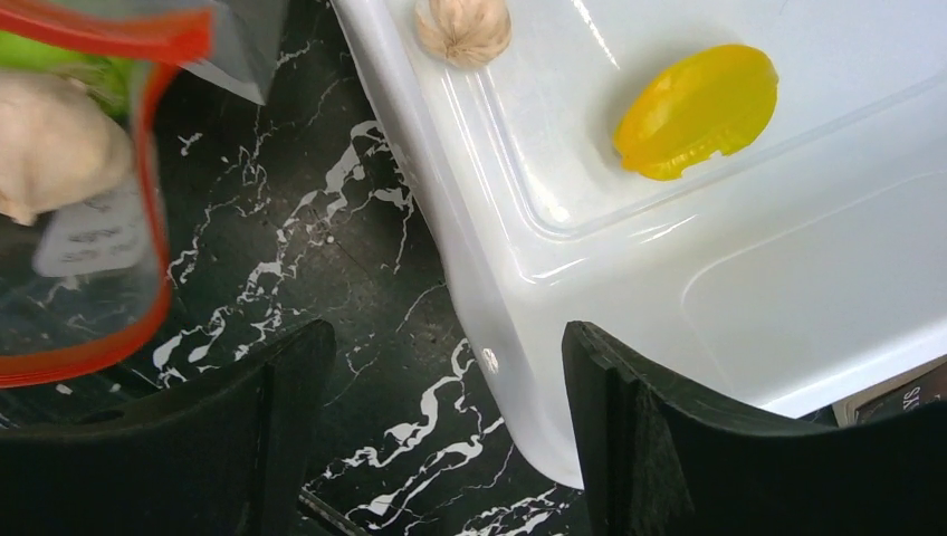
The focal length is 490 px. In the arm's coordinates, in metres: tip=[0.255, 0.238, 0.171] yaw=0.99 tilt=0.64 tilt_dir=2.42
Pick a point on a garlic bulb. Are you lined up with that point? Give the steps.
Garlic bulb: at (465, 27)
Spot straight below the gripper: (428, 241)
Offset right in the image ≈ 0.017 m
Offset up in the image ≈ 0.112 m
Image right, in the arm's axes = (cos(yaw), sin(yaw)) = (cos(0.99), sin(0.99)) = (0.549, 0.836)
Image up, in the arm's axes = (-sin(yaw), cos(yaw)) = (-0.836, 0.549)
Move = offset right × image right + offset up × image up = 0.017 × (0.549, 0.836) + 0.112 × (-0.836, 0.549) = (-0.084, 0.076) m
New position = tip + move = (0.255, 0.238) + (-0.084, 0.076) = (0.171, 0.314) m
Length of the move = √((-0.084)² + 0.076²) = 0.113 m
Lined up (within 0.02 m)? 0.113 ≥ 0.02, so no
